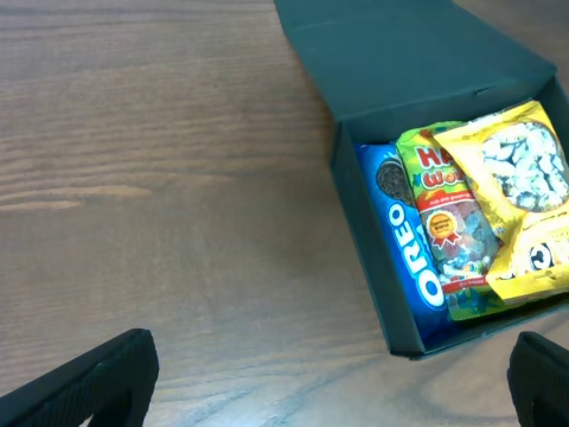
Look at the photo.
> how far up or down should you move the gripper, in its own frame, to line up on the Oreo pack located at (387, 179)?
down: 43 mm
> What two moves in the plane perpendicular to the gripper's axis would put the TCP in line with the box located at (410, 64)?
right: 74 mm / up: 40 mm
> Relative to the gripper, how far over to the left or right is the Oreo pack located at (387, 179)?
right: 48 mm
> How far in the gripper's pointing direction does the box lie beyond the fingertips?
roughly 305 mm
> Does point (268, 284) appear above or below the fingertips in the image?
above
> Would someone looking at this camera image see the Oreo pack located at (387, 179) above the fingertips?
yes
